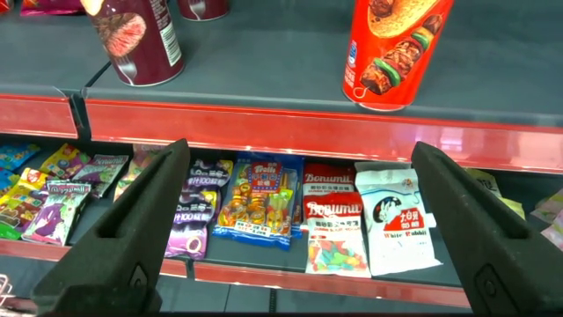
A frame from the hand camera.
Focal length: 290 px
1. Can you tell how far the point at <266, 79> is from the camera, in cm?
Estimated at 27.8 cm.
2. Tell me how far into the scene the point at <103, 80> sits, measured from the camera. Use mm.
Estimated at 286 mm.
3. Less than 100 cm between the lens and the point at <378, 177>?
Yes
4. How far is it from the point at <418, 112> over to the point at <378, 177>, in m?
They're about 0.385 m apart.
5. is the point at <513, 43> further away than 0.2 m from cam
Yes
